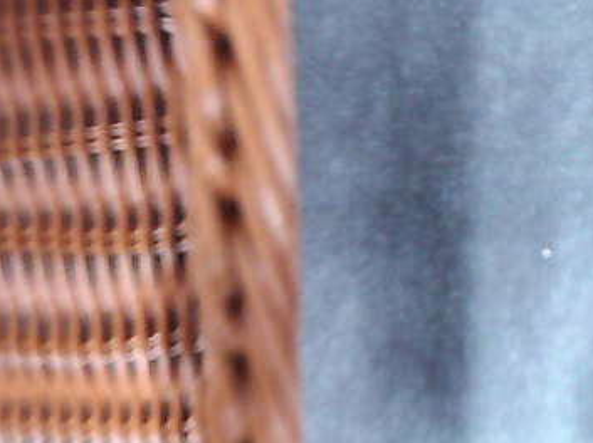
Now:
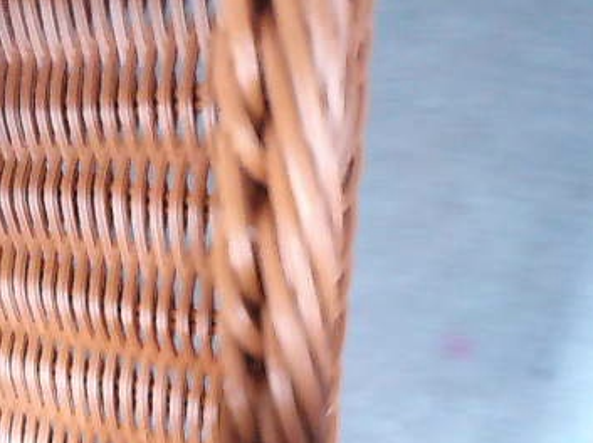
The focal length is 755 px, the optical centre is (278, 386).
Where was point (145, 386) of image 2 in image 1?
out of view
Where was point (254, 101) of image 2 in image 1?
moved
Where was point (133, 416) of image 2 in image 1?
out of view
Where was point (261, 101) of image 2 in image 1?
moved
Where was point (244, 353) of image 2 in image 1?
moved
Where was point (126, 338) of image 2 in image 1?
out of view
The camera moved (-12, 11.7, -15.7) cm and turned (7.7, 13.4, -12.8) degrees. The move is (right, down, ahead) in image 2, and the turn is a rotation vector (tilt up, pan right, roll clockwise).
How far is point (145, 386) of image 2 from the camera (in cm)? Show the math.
Match in image 1: out of view, so can't triangulate
Depth: about 18.7 cm
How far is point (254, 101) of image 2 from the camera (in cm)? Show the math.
Match in image 1: it moved, so can't triangulate
Depth: about 8.9 cm
